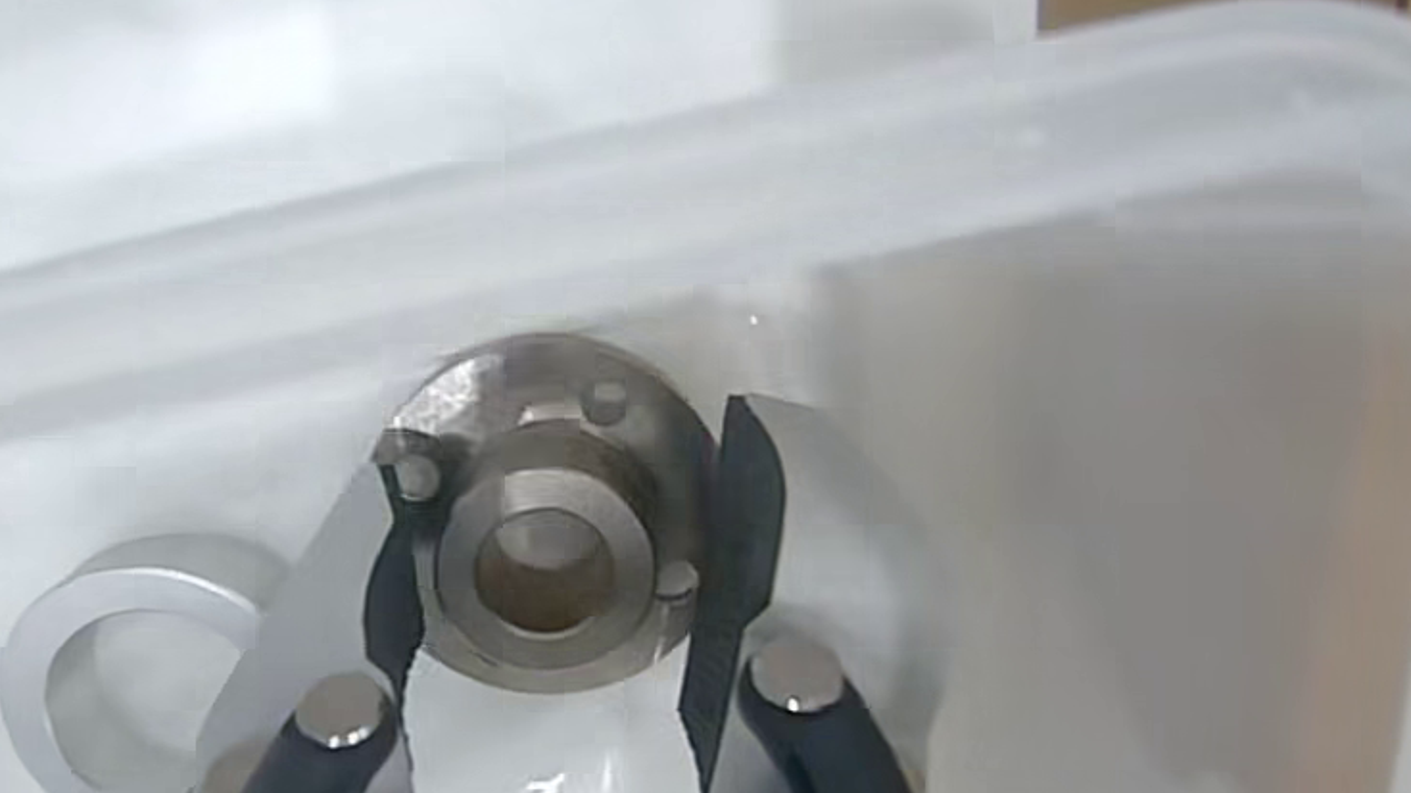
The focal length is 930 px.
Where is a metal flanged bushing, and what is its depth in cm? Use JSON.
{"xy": [569, 463], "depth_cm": 11.7}
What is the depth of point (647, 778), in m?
0.166
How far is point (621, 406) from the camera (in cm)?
12.2
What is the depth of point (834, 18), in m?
0.130
